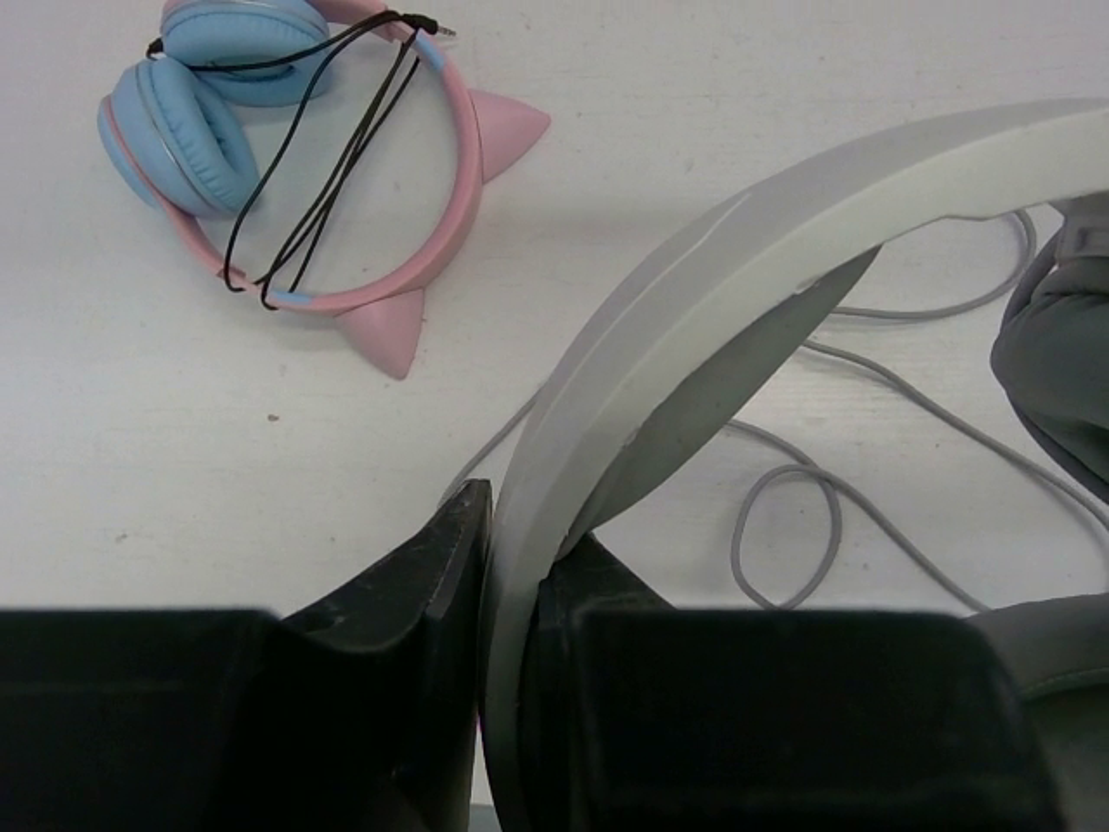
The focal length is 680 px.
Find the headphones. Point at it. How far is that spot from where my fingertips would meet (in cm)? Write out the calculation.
Where the fingertips would meet: at (517, 499), depth ≈ 14.9 cm
Headphones: at (170, 130), depth ≈ 33.9 cm
Ahead = object depth − fingertip depth = 33.9 − 14.9 = 19.0 cm
Right of the fingertips ≈ -18.1 cm
Down from the fingertips ≈ -16.3 cm
Total distance = √(ahead² + right² + down²) = √(19.0² + (-18.1)² + (-16.3)²) = 30.9 cm
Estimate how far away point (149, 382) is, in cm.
41.2
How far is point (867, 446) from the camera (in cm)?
35.2
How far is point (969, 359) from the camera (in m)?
0.35
